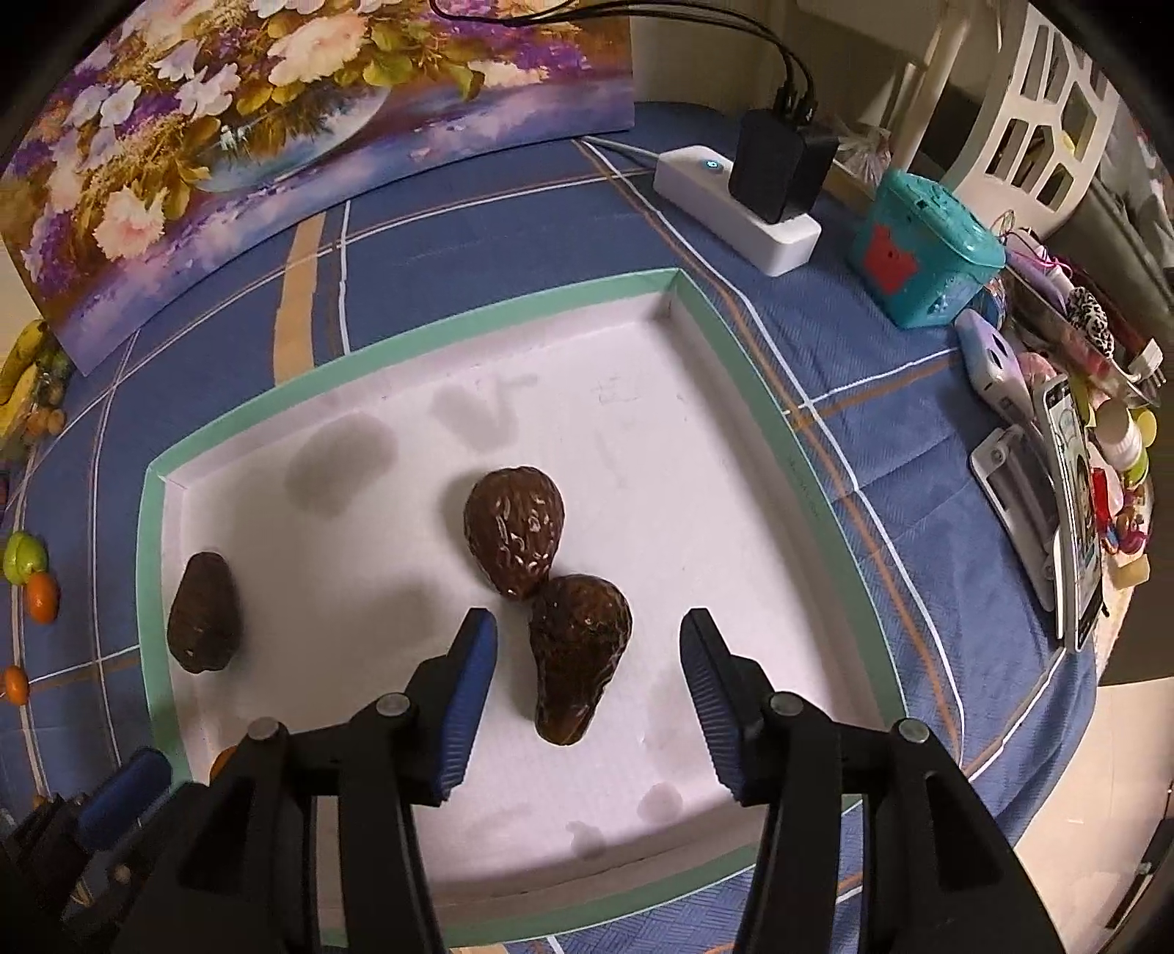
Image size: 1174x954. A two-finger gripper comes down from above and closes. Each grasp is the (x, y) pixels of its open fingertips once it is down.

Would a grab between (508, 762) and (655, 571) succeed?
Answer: Yes

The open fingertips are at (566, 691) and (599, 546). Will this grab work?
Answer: No

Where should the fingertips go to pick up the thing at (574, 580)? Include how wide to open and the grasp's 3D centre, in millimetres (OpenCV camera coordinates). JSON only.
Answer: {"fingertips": [[495, 636], [641, 684]], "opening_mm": 54, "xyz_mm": [-6, 55, 150]}

